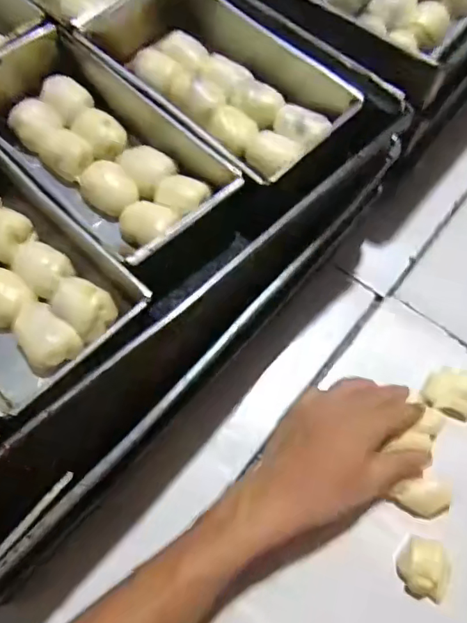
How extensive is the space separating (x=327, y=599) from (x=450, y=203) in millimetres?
381

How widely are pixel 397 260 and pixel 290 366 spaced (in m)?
0.148

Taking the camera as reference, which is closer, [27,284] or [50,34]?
[27,284]

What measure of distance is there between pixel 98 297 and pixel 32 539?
5.67 inches

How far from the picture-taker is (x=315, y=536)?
0.351 m

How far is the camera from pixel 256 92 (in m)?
0.403

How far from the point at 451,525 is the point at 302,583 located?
12.9 cm

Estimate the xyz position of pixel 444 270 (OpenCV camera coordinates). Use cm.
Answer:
(29.5, -5.6, 71.8)

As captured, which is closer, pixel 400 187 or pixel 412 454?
pixel 412 454

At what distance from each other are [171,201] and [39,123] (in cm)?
12.1

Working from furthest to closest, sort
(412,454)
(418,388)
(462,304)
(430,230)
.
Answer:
(462,304), (430,230), (418,388), (412,454)

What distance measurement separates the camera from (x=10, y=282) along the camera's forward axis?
0.320 metres

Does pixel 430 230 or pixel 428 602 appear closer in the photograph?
pixel 428 602

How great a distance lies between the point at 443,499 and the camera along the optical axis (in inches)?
15.19

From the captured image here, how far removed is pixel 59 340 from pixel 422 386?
29.6 centimetres

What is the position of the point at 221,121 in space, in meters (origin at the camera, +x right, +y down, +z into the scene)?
(-0.009, -0.142, 0.391)

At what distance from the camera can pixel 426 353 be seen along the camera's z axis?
445 mm

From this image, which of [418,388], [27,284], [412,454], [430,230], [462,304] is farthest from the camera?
[462,304]

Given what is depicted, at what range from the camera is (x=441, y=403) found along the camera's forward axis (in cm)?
42.1

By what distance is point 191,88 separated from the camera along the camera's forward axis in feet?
1.318

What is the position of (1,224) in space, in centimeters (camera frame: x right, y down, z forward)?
(-15.3, -5.7, 34.0)

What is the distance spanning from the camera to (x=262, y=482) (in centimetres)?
33.9

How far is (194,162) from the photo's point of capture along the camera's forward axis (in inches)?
14.42
